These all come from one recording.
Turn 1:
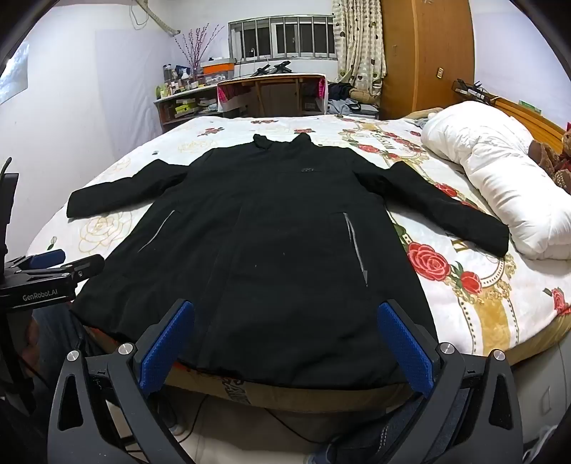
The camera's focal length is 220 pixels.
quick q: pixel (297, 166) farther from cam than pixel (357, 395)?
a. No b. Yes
b
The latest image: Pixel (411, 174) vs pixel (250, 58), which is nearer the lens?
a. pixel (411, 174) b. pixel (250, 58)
a
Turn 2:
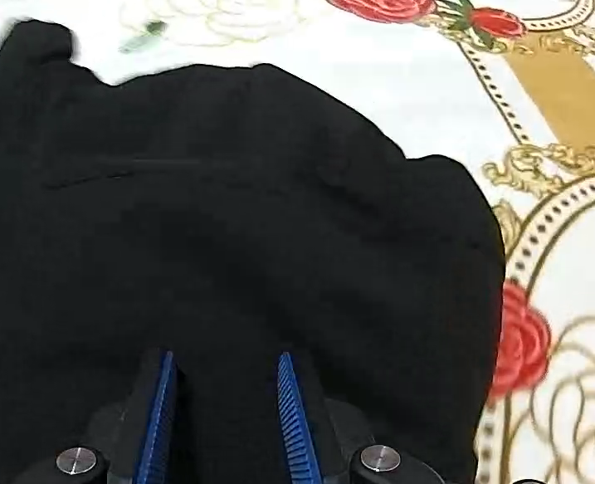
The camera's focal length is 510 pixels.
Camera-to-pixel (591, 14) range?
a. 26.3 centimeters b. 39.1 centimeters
b
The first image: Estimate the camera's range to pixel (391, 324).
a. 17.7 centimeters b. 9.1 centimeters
b
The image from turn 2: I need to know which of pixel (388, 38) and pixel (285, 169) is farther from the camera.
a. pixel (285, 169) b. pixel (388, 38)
b
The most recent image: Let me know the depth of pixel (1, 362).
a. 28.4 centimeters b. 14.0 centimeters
b
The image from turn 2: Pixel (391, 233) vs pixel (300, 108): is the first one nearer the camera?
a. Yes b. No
a
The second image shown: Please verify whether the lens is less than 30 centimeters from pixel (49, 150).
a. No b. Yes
b
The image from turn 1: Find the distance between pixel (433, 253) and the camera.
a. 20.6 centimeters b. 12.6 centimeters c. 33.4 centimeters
c
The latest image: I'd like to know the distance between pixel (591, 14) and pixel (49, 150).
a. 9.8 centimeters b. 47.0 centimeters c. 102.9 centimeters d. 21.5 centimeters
b
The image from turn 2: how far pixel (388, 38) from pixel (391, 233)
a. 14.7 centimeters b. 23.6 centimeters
b
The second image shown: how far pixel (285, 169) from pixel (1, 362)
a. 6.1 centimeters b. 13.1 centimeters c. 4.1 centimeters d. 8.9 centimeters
b
